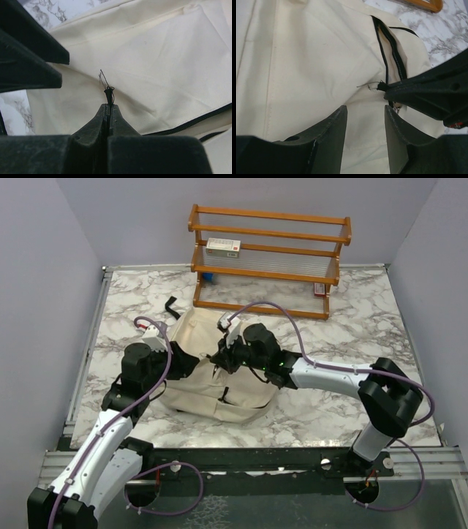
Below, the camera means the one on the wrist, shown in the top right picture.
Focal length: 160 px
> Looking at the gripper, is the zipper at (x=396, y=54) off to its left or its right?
right
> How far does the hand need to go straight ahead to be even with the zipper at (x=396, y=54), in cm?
about 15 centimetres
